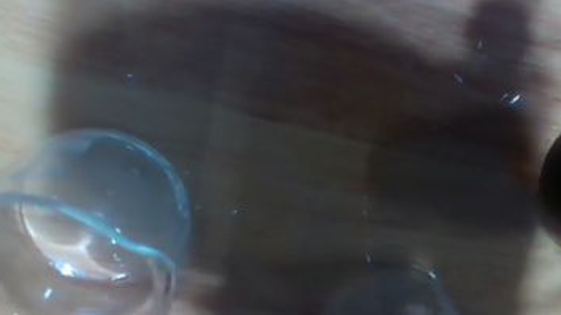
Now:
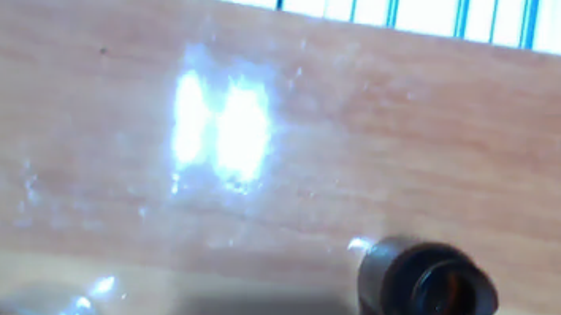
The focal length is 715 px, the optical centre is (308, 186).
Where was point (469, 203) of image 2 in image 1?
out of view
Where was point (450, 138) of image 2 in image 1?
out of view
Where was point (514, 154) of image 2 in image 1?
out of view
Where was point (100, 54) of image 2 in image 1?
out of view
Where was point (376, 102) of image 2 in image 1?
out of view
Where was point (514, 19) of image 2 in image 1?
out of view
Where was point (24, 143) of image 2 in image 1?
out of view
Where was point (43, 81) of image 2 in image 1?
out of view
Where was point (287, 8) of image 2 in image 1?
out of view
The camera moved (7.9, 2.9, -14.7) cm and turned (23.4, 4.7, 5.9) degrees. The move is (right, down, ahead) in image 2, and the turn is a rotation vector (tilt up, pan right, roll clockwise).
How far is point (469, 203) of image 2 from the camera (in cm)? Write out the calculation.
In image 1: out of view, so can't triangulate
Depth by eye ~ 40.9 cm
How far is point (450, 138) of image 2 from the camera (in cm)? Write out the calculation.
In image 1: out of view, so can't triangulate
Depth by eye ~ 41.1 cm
